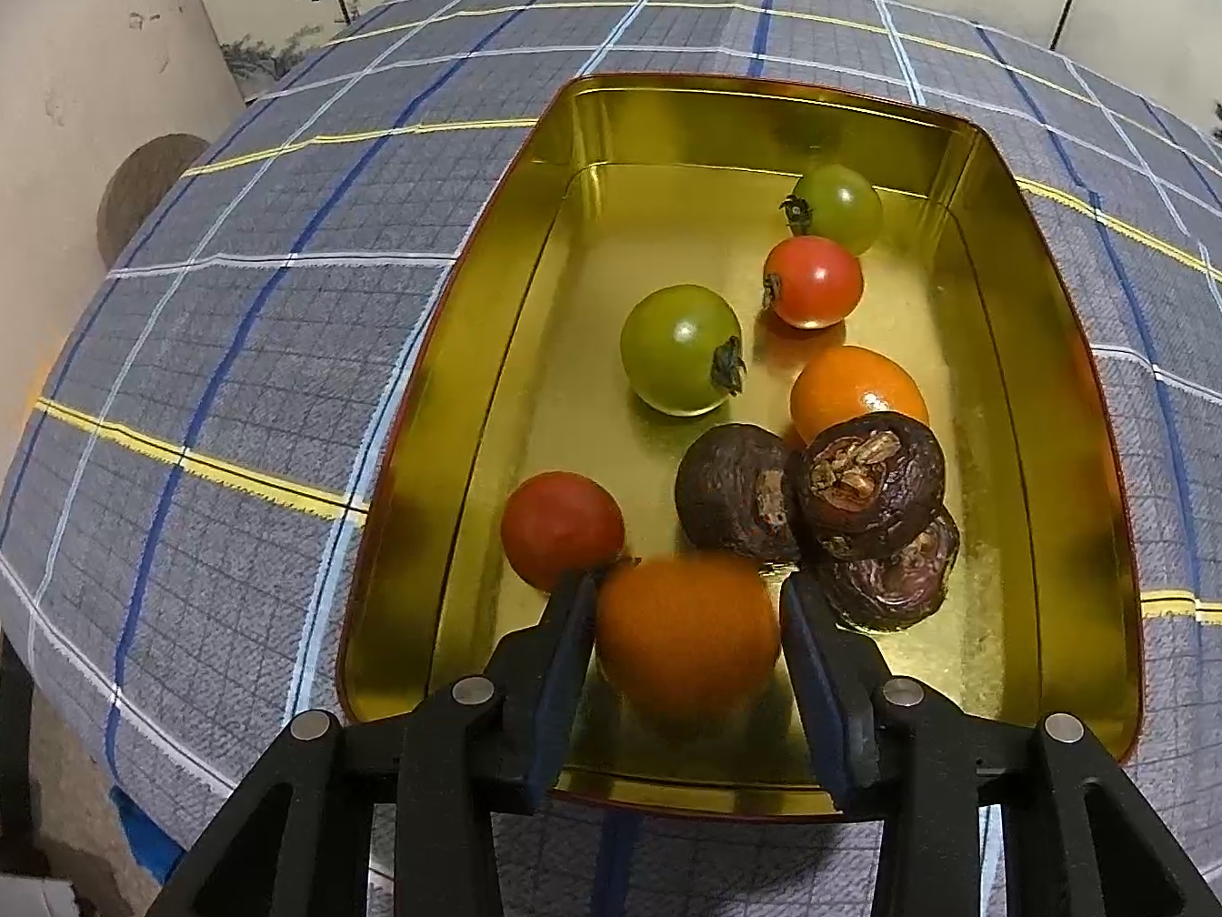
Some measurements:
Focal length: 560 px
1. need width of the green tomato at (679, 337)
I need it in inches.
1.3 inches
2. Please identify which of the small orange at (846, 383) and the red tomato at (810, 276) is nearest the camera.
The small orange
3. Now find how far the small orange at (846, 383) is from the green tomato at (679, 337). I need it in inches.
1.8 inches
